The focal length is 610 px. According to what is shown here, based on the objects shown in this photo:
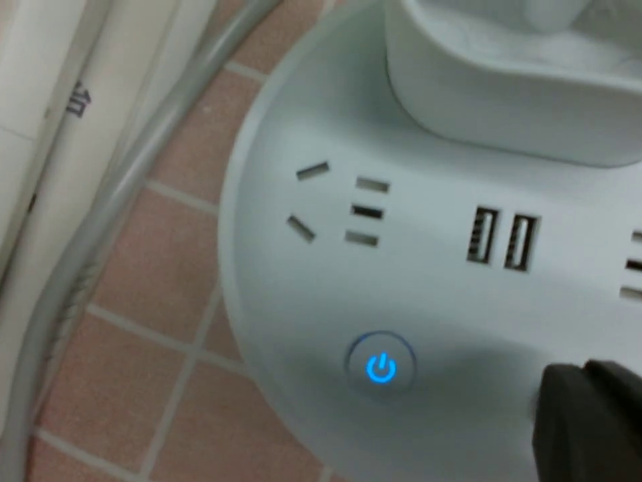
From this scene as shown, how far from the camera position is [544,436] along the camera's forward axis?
0.101 m

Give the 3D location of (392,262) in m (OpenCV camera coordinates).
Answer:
(0.016, 0.005, 0.136)

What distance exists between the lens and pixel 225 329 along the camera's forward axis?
17.0 cm

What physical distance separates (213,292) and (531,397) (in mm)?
88

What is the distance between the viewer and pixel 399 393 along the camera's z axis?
13.6 centimetres

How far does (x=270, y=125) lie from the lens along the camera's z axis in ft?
0.465

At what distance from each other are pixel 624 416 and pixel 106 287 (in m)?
0.136

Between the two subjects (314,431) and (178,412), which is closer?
(314,431)

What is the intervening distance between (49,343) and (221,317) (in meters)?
0.049

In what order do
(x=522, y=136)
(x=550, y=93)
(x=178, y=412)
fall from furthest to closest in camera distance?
(x=178, y=412), (x=522, y=136), (x=550, y=93)

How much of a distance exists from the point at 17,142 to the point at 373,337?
9.8 centimetres

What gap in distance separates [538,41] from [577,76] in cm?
6.0

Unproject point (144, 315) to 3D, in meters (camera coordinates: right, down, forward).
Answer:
(-0.049, 0.021, 0.173)

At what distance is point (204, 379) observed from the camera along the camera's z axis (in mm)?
171

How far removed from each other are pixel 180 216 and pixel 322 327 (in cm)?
5.8

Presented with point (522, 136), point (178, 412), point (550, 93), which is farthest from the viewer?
point (178, 412)

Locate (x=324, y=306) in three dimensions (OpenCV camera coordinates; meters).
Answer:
(0.001, 0.015, 0.138)

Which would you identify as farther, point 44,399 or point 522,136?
point 44,399

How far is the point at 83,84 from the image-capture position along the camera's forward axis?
170 millimetres

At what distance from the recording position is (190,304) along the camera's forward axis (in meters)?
0.171

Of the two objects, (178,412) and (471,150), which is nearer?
(471,150)

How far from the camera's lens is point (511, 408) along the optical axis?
13.3 centimetres

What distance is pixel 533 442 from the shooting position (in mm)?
110
